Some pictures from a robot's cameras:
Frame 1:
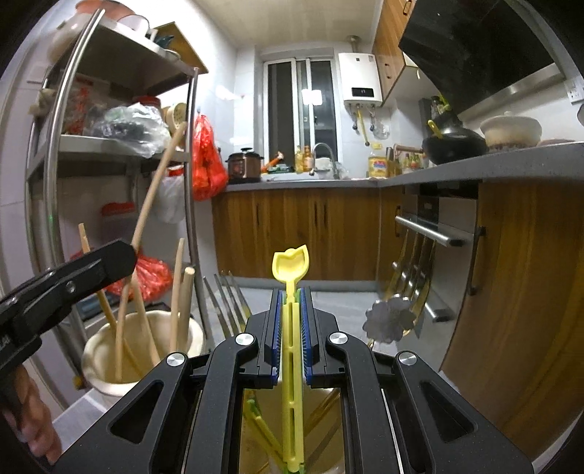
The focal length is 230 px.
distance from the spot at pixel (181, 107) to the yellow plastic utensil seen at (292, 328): 1.37 m.
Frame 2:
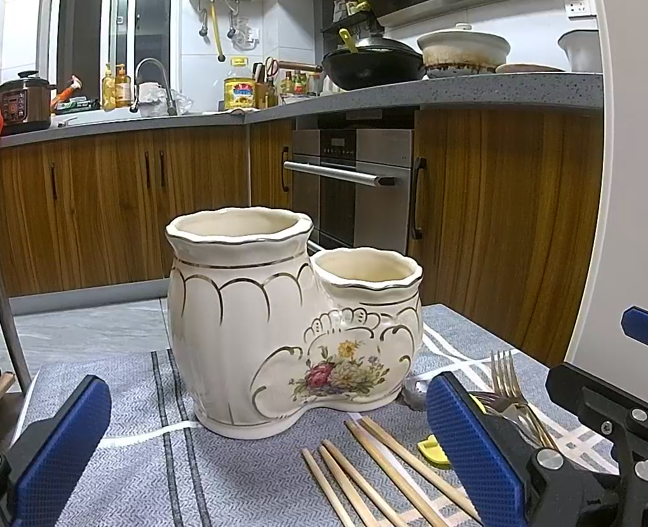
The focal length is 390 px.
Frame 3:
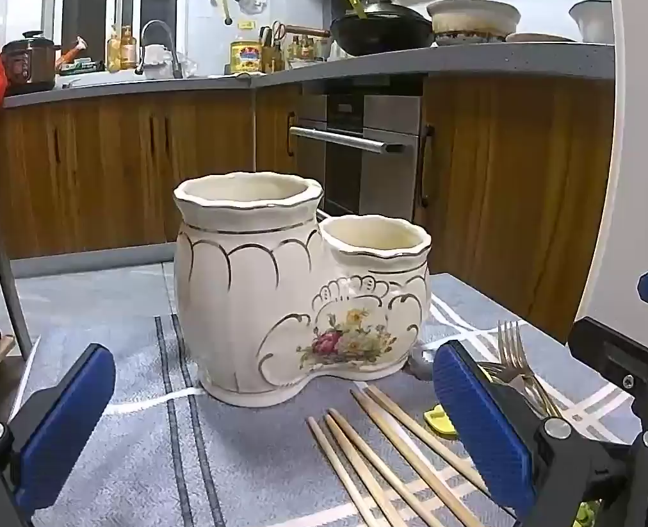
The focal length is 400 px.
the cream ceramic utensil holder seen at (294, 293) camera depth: 0.21 m.
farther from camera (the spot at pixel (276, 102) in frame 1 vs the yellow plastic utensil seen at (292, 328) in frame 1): The spot at pixel (276, 102) in frame 1.
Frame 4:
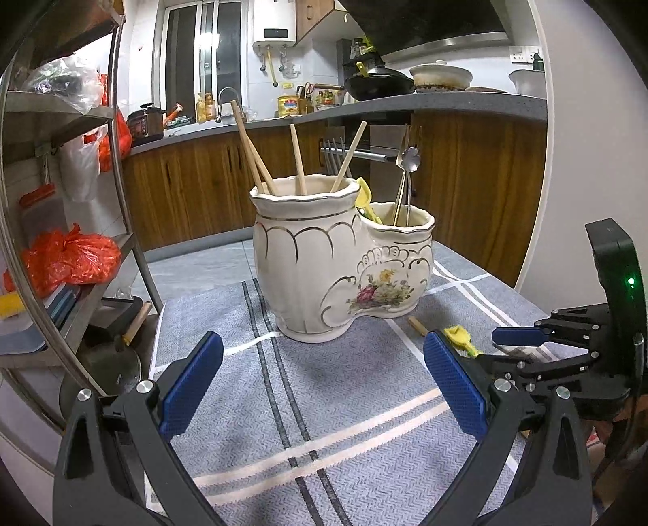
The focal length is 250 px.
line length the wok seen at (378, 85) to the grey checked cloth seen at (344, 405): 1.20 m.
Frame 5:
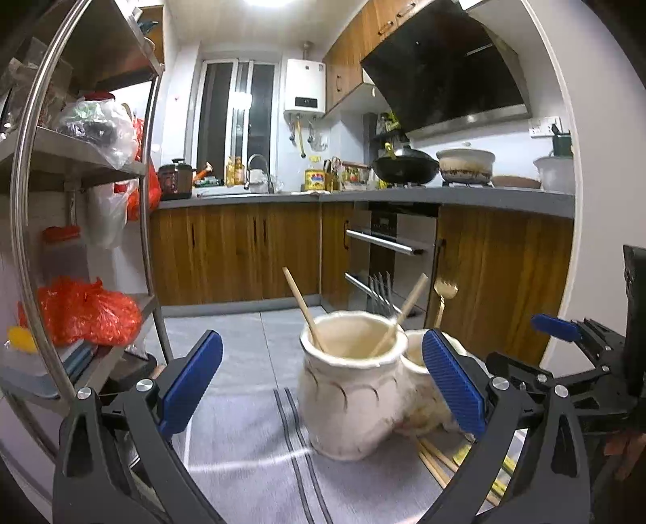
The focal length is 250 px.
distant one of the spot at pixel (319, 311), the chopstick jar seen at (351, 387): The spot at pixel (319, 311).
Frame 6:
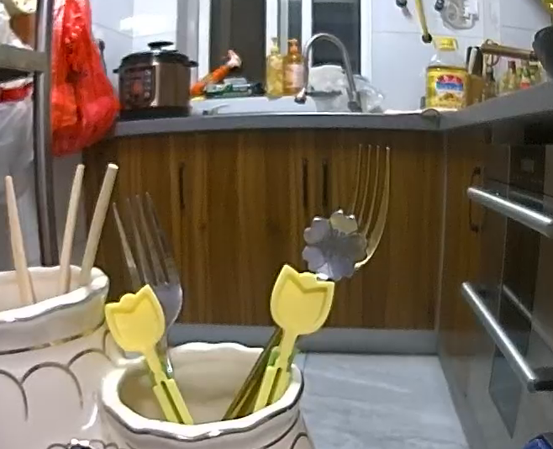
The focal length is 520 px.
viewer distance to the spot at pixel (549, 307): 0.66 m.
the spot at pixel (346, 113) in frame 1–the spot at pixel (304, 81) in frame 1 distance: 0.61 m.
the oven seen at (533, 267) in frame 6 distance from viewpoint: 0.74 m.
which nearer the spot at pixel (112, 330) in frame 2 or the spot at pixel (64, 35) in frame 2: The spot at pixel (112, 330) in frame 2.
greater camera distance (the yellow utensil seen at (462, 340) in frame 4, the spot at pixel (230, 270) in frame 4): The spot at pixel (230, 270) in frame 4.
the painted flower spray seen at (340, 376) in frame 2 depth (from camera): 0.24 m.
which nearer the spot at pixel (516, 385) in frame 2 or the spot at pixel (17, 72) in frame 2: The spot at pixel (516, 385) in frame 2.
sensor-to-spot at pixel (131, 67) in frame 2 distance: 1.81 m.
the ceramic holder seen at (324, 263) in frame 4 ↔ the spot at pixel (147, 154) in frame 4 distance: 1.56 m.
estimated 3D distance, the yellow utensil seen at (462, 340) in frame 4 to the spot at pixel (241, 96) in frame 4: 2.25 m.
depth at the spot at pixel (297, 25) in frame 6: 2.21 m.
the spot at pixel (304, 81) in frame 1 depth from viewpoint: 1.89 m.
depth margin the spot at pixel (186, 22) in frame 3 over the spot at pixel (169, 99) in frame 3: 0.36 m.
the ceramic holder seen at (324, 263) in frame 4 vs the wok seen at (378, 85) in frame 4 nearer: The ceramic holder.
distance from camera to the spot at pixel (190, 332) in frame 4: 0.23 m.
